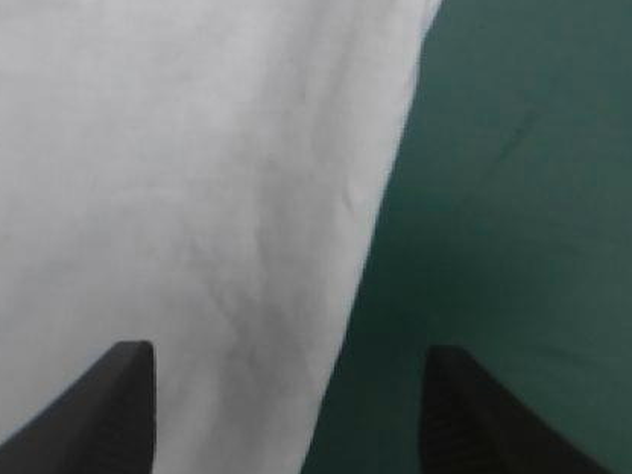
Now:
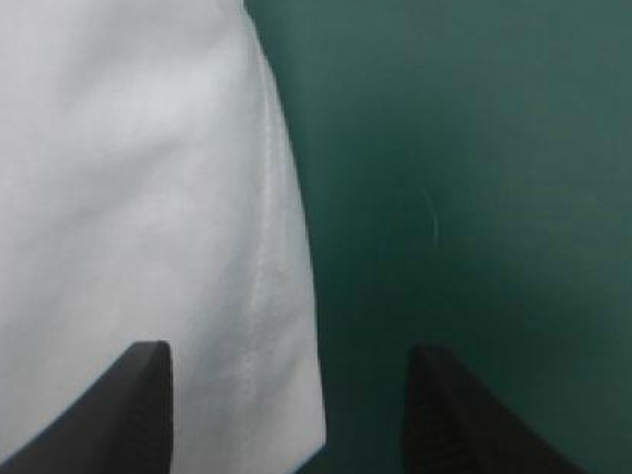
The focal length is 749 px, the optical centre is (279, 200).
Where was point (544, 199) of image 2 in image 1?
out of view
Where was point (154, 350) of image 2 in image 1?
on the gripper
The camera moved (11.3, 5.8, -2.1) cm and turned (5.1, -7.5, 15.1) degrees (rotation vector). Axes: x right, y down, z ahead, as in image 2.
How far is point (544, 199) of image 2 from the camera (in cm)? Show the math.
Match in image 1: out of view, so can't triangulate
Depth: about 16.0 cm
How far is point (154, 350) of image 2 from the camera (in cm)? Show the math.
Match in image 1: it moves with the camera, so can't triangulate
Depth: about 11.3 cm
